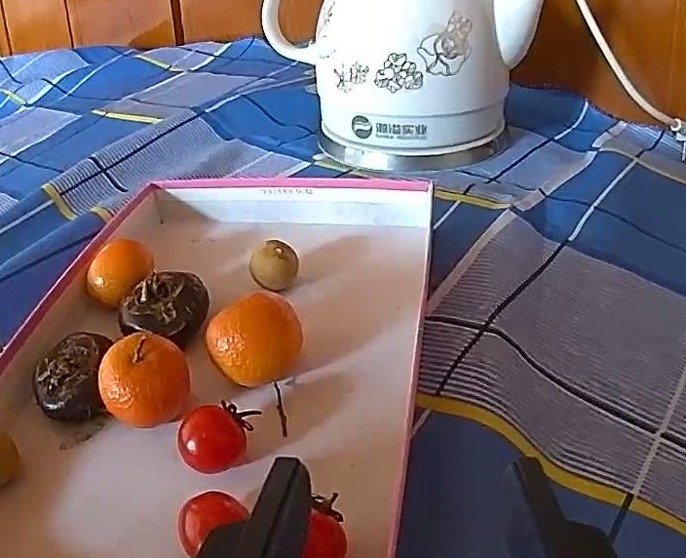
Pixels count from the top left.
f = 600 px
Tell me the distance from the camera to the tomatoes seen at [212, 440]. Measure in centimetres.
The distance between the lens and the tomatoes seen at [212, 440] is 20.8 cm.
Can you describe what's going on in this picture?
A shallow white box with pink edges sits on a blue and grey plaid tablecloth, holding several fruits, including red, orange, dark purple and tan ones. A white vessel with a floral design stands behind it, in front of a wooden wall. Two dark gripper fingers reach in from the bottom of the view.
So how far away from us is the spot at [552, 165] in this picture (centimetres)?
The estimated depth of the spot at [552, 165] from the camera is 42.6 cm.
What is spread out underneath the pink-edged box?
A plaid tablecloth
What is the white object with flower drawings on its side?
It looks like an electric kettle.
